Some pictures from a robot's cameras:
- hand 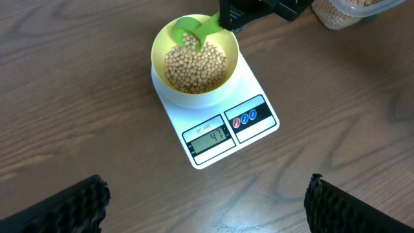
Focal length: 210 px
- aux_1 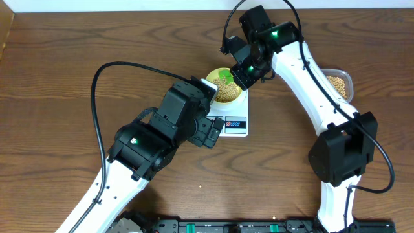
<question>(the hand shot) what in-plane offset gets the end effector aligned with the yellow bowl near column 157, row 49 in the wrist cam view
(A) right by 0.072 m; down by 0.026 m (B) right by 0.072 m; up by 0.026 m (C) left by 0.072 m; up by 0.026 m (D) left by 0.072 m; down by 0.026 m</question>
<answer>(C) left by 0.072 m; up by 0.026 m</answer>
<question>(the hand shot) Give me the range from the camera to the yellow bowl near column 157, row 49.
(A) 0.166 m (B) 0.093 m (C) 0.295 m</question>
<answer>(C) 0.295 m</answer>
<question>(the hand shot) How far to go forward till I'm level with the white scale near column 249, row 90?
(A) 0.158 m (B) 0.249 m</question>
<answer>(B) 0.249 m</answer>
